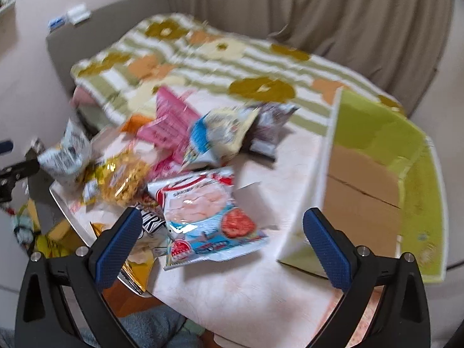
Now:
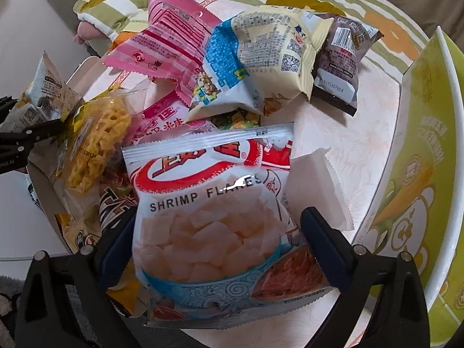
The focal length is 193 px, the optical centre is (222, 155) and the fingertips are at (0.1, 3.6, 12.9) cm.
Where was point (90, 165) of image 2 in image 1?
[130, 187]
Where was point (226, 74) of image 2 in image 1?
[201, 146]
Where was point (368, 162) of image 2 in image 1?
[293, 188]
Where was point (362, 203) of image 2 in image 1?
[290, 212]
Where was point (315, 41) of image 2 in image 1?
[245, 125]
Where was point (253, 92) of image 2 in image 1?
[214, 155]
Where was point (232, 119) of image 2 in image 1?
[204, 170]
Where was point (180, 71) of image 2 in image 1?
[176, 144]
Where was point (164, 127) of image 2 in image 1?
[166, 175]
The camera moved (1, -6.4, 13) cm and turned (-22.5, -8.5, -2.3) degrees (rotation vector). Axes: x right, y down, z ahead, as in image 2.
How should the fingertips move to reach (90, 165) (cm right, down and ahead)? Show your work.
Match in image 1: (130, 187)
Lens distortion: too large to triangulate
Depth ≈ 11.6 cm
Right of the camera ≈ -9.6 cm
Down from the camera ≈ 0.8 cm
From the fingertips = (right, down, depth) - fingertips = (-9.6, 0.8, 11.6) - (0.1, 3.6, 12.9) = (-9.7, -2.8, -1.3) cm
If I closed now, would that point be between the fingertips? no
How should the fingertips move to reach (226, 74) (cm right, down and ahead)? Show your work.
Match in image 1: (201, 146)
Lens distortion: too large to triangulate
Depth ≈ 13.2 cm
Right of the camera ≈ 0.3 cm
Down from the camera ≈ -5.9 cm
From the fingertips = (right, down, depth) - fingertips = (0.3, -5.9, 13.2) - (0.1, 3.6, 12.9) = (0.2, -9.5, 0.3) cm
If I closed now, would that point be between the fingertips? no
